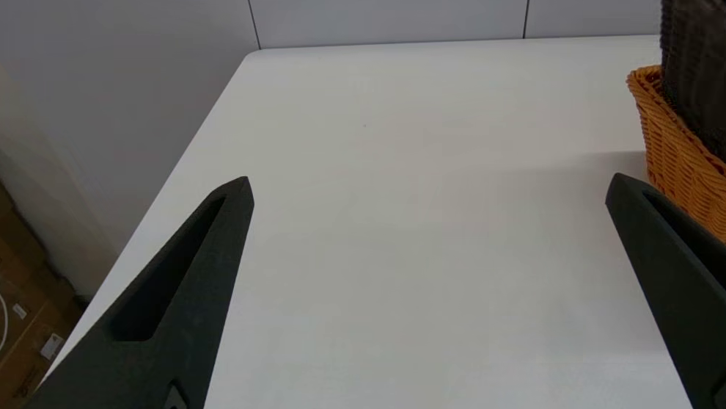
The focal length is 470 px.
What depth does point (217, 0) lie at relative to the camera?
2.244 feet

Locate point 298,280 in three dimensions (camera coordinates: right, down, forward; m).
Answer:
(-0.049, 0.059, 0.371)

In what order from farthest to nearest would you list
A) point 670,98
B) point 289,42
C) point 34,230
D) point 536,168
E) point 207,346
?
1. point 34,230
2. point 289,42
3. point 536,168
4. point 670,98
5. point 207,346

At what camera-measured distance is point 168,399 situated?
7.6 cm

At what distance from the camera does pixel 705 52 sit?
295 millimetres

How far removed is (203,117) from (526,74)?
51.9cm

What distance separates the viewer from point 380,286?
1.178 ft

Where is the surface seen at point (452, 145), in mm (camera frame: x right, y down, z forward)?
(96, -63, 498)

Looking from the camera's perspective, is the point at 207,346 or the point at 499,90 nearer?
the point at 207,346

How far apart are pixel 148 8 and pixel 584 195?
0.637m

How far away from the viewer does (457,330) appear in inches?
12.74

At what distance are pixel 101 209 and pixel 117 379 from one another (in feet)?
3.300

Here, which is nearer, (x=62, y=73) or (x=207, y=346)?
(x=207, y=346)

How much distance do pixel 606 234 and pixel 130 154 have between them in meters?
0.790

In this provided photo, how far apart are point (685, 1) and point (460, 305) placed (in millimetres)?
261

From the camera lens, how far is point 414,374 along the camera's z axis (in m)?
0.301

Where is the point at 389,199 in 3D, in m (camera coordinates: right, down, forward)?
(0.026, -0.005, 0.437)

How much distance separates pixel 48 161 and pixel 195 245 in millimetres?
982

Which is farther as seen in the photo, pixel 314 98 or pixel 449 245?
pixel 314 98

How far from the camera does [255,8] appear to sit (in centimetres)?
68.9

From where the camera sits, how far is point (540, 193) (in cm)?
42.7

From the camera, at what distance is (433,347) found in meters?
0.315

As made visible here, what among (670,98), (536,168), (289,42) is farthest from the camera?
(289,42)
